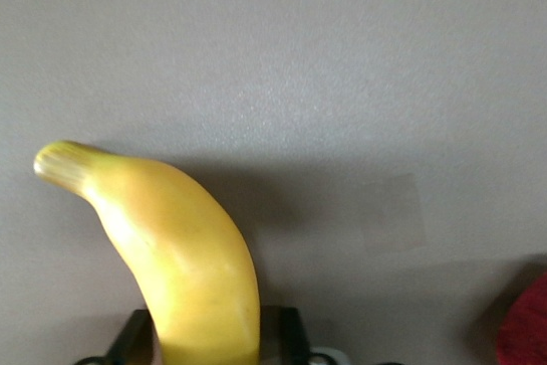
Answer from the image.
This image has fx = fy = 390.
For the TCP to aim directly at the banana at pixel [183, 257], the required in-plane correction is 0.3in to the left and 1.6in up.
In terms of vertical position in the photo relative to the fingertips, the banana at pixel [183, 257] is further up.
